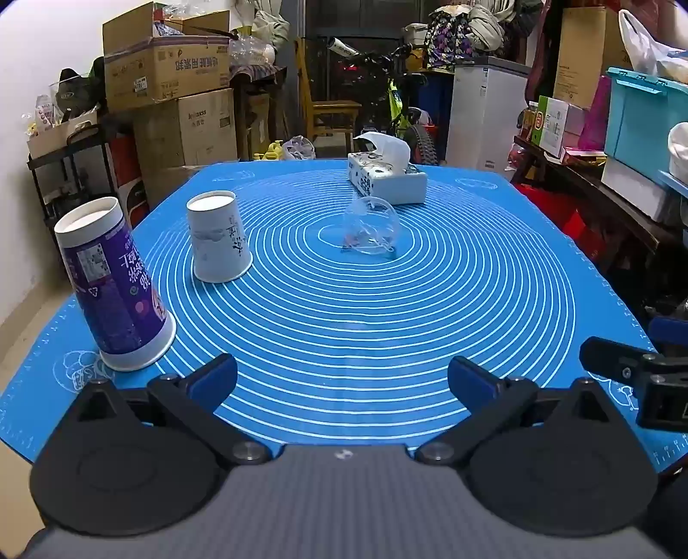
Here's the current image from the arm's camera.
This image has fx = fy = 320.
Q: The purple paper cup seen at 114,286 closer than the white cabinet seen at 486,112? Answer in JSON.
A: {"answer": true}
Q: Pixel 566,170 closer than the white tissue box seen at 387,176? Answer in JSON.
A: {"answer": false}
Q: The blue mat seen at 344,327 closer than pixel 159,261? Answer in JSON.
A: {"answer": true}
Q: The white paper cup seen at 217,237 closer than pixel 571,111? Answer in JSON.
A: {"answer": true}
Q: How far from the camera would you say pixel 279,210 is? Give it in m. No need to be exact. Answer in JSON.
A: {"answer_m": 0.45}
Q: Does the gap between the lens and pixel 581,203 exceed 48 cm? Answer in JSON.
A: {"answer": true}
